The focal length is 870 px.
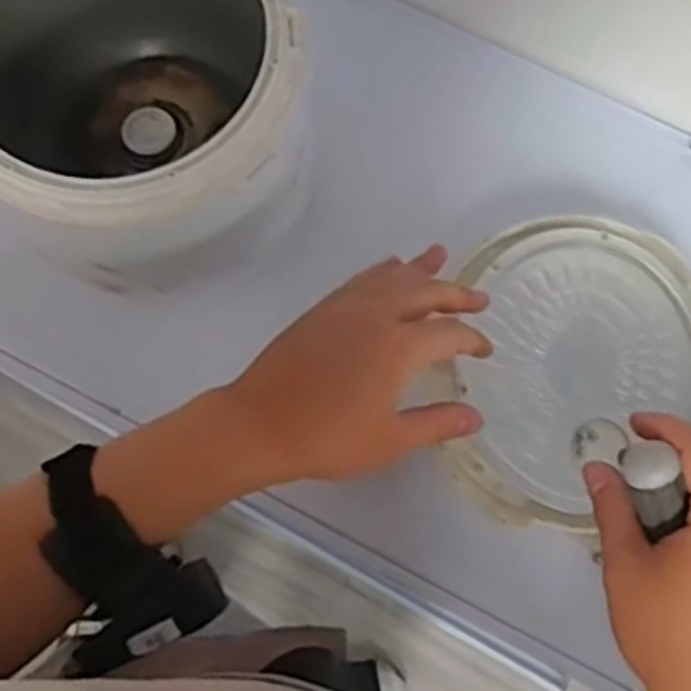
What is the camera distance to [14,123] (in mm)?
577

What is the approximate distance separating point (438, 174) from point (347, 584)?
96.9cm

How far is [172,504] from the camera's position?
428 millimetres

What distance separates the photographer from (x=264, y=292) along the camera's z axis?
0.667 m

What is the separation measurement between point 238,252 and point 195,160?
0.119 m

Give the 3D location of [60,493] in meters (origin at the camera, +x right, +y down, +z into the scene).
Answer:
(-0.132, 0.068, 0.414)

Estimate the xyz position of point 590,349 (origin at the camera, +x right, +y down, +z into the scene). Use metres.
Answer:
(0.168, 0.003, 0.588)

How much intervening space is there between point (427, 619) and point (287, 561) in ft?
0.821

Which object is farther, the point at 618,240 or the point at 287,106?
the point at 618,240

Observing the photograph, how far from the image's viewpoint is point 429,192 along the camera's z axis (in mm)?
663

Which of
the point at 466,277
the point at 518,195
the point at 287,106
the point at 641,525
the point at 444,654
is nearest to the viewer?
the point at 641,525

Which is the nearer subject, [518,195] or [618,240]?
[618,240]

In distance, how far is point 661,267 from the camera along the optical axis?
586 mm

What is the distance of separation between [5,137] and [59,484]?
27.6cm

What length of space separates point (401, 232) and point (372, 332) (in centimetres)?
22.1

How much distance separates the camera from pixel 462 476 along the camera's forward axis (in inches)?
21.37

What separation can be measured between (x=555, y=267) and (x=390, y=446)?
0.202 metres

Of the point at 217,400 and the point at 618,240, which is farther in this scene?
the point at 618,240

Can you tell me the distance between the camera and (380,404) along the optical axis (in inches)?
17.44

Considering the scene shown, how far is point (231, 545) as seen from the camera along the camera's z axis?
4.825 ft

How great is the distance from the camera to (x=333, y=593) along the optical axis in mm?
1483

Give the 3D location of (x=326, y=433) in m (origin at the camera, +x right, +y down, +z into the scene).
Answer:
(-0.009, 0.044, 0.441)

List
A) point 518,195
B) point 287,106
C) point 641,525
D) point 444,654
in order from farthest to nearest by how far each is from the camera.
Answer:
point 444,654 → point 518,195 → point 287,106 → point 641,525
